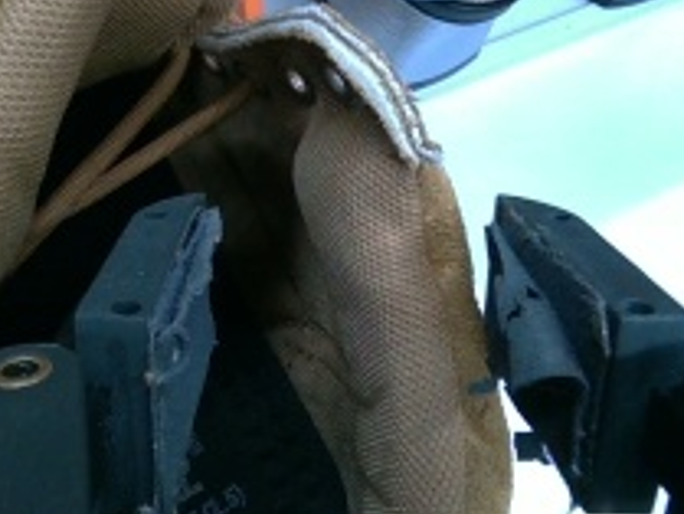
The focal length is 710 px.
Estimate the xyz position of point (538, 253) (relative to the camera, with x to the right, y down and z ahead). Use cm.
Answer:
(2.5, -0.1, 9.2)

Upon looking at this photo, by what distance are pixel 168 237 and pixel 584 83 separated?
25.8cm

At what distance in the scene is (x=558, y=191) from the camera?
0.288 m

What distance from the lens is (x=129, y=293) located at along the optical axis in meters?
0.078

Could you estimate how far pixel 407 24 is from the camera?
0.234 meters

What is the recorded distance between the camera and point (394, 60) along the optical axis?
0.249 meters

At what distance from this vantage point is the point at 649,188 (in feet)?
0.987

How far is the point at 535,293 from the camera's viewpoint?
0.307 feet

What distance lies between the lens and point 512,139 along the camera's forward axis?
0.944 feet

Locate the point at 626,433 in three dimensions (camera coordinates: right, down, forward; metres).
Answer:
(0.030, 0.019, 0.079)

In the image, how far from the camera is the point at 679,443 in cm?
7.6

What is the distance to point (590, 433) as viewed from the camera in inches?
3.16

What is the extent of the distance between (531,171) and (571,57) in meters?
0.059

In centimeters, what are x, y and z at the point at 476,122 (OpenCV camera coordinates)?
(5.3, -5.4, 28.5)

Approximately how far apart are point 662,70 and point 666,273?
0.306 feet
